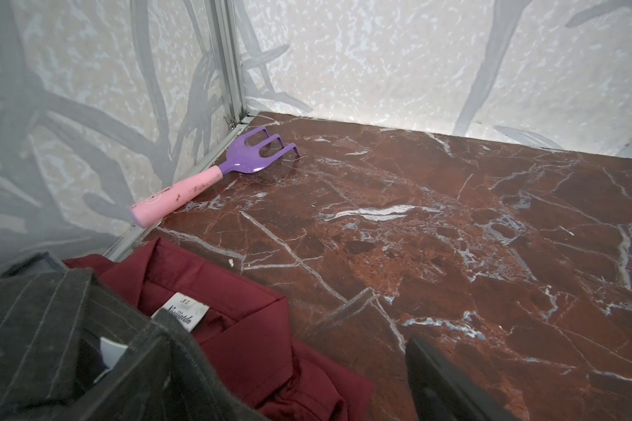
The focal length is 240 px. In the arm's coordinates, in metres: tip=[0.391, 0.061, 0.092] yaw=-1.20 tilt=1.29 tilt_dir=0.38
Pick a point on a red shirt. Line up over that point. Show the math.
Red shirt: pixel (284, 379)
Going straight down, the gripper lands at: (288, 393)
Error right in the image ≈ -0.002 m
Error up in the image ≈ 0.007 m
Image right, in the arm's axes = (cos(yaw), sin(yaw)) = (cos(-1.20), sin(-1.20)) = (0.362, -0.932)
Image up, in the arm's axes = (-sin(yaw), cos(yaw)) = (0.932, 0.362)
Move = error right × image right + error up × image up = -0.002 × (0.362, -0.932) + 0.007 × (0.932, 0.362) = (0.006, 0.004) m
New position = tip + move = (0.391, 0.061) + (0.006, 0.004) = (0.397, 0.065) m
Distance to move = √(0.006² + 0.004²) = 0.007 m
Lined up to begin with (within 0.02 m)? 0.007 < 0.02, so yes
